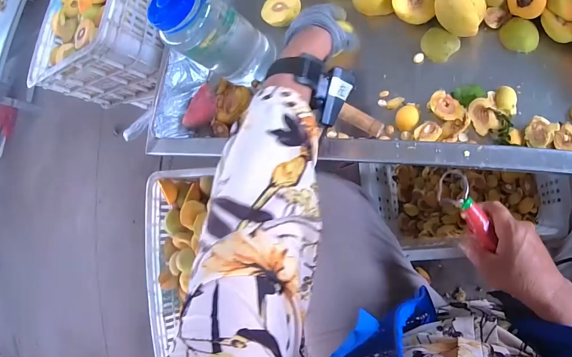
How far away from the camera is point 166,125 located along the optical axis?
0.55 metres

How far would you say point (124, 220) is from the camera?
124.6cm

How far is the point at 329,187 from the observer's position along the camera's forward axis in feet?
1.34

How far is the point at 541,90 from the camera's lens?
14.14 inches

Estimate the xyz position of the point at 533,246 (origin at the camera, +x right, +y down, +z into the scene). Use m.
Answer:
(0.226, 0.065, 0.266)

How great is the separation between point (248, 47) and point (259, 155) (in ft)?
0.95

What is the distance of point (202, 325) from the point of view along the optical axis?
210 mm

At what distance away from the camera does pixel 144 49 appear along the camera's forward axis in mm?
668

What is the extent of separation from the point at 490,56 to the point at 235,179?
361mm

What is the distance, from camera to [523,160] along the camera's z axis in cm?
32.1

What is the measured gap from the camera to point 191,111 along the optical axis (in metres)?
0.52

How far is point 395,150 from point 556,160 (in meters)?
0.19

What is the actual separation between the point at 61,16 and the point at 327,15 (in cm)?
70.2

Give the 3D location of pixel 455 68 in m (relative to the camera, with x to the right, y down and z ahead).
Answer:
(0.217, -0.148, 0.413)

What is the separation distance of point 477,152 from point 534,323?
7.69 inches

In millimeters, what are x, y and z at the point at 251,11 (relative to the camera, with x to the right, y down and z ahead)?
(-79, -314, 624)

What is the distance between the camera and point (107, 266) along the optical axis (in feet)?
4.24
